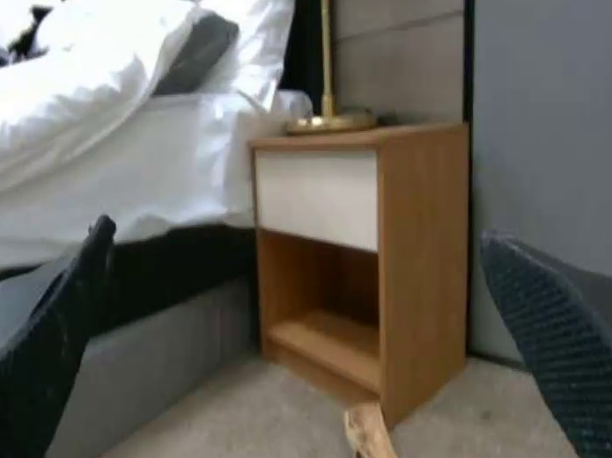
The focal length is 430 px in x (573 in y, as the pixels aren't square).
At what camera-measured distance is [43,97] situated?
65.7 cm

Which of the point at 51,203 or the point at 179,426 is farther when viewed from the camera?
the point at 179,426

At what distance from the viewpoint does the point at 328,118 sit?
0.97 m

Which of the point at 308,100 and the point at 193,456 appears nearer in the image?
the point at 193,456

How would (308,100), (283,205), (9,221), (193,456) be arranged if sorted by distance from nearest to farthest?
(9,221), (193,456), (283,205), (308,100)

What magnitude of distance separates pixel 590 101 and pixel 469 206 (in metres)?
0.27

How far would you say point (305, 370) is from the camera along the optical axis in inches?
40.36

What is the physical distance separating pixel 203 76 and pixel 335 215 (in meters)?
0.43

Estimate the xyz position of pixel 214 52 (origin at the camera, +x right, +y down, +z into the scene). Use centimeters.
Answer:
(-22.0, -31.6, 102.4)

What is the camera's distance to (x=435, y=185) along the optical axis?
881mm

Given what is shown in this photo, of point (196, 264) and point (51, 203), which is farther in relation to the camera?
point (196, 264)

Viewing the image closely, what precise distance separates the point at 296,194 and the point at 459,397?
1.567 ft

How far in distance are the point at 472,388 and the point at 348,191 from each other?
1.476 feet

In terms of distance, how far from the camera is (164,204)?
2.763ft

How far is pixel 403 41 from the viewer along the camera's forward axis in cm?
105.6

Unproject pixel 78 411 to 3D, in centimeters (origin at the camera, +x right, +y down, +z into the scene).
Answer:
(-42.1, 25.5, 75.2)

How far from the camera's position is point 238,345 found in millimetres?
1114

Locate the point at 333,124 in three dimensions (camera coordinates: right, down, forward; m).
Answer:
(0.056, -0.165, 0.929)

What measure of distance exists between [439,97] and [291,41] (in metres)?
0.41

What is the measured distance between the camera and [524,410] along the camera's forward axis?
2.907 feet

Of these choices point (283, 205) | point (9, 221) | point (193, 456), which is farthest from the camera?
point (283, 205)

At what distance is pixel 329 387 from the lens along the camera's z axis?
965mm

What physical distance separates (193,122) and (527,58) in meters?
0.69
